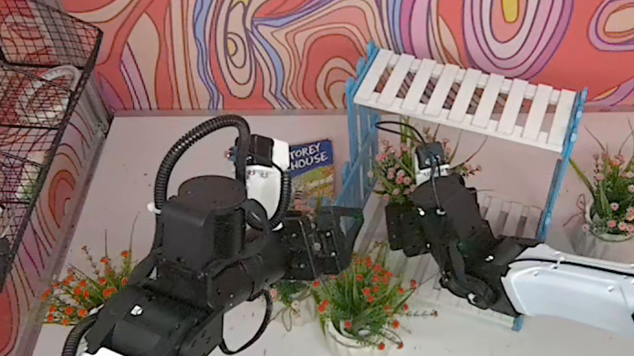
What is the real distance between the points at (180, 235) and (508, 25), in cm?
77.4
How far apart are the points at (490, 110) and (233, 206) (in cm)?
41.2
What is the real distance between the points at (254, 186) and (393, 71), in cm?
32.3
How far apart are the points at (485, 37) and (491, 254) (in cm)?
53.9
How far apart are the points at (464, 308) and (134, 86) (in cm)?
72.1
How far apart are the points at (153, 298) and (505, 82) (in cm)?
53.8
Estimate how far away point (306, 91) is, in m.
1.233
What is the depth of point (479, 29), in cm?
114.8
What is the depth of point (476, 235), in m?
0.747
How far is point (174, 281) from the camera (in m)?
0.552
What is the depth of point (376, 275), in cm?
83.1
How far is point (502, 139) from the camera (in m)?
0.834
